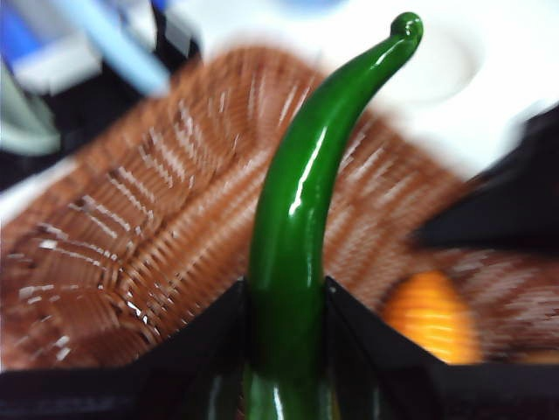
**What distance separates pixel 224,305 from the camera? A rough figure will do. Don't use digits.**
four inches

**Does the gap between the lens and pixel 291,273 exceed 6 inches? True or false?**
false

**please estimate depth for pixel 359,358
A rough figure will do. Don't use digits.**
three inches

**Depth reading at pixel 195,338? A rough figure will do. Don't use digits.**
four inches

**Distance of pixel 306,162 from the lens? A rough figure will do. Don't use digits.**
four inches

**depth from camera for pixel 352,113
A rough figure will do. Don't use digits.**
five inches

**i need the depth for pixel 243,380
A rough figure will do. Don't use digits.**
four inches

**How long would a straight line from pixel 352,113 to pixel 195,338 be? A rough figure will do. Don't use digits.**
three inches

